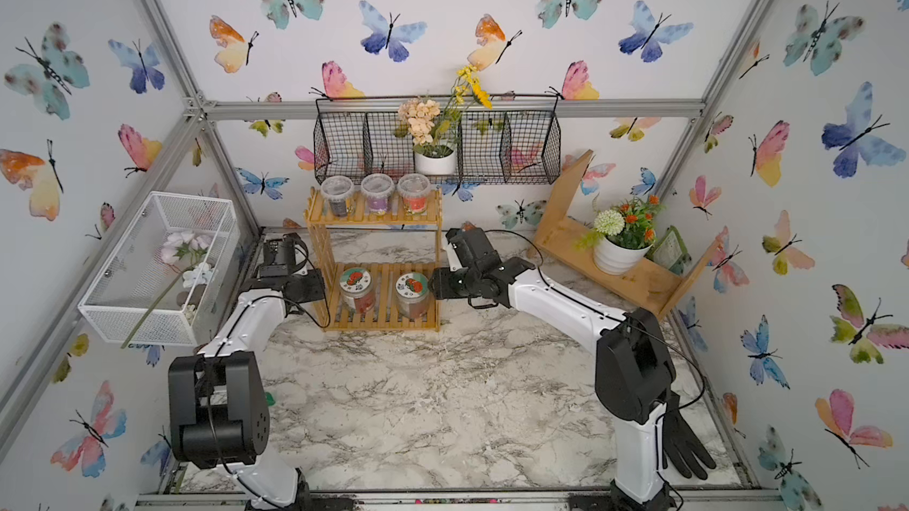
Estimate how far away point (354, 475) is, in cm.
80.7
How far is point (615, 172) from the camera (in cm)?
111.0
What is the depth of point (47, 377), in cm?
53.8
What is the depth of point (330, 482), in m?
0.800
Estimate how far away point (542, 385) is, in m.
0.924
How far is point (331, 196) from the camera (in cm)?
83.1
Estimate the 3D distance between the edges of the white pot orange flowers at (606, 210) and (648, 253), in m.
0.140
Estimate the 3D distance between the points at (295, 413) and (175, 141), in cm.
63.4
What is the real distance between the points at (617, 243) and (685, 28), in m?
0.462
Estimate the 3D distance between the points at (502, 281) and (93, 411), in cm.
72.3
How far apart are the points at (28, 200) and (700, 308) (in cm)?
136.5
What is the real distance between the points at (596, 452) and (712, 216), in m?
0.619
